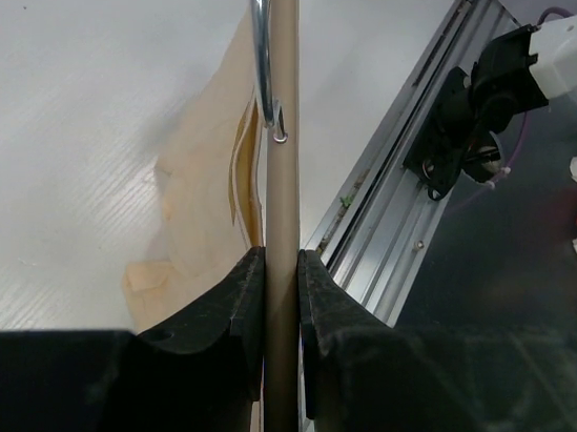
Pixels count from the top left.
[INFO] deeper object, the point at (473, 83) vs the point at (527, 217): point at (527, 217)
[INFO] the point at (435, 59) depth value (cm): 58.0
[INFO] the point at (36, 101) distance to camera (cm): 35.4
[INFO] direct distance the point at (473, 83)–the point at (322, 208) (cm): 22.7
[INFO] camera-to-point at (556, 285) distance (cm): 56.8
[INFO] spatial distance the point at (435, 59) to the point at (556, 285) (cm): 36.5
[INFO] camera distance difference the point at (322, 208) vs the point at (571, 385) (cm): 41.5
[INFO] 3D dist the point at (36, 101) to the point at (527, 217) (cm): 61.0
